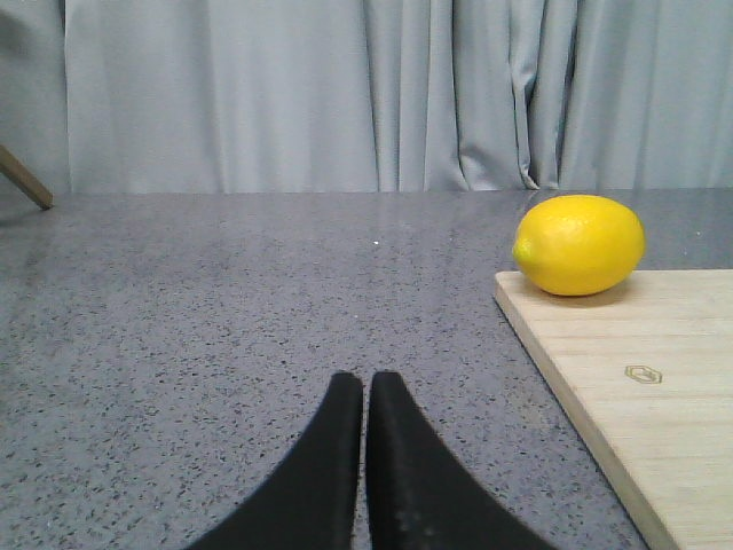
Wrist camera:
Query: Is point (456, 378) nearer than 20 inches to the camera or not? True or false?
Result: true
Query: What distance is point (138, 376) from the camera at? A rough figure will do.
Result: 12 inches
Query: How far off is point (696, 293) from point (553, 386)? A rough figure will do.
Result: 6 inches
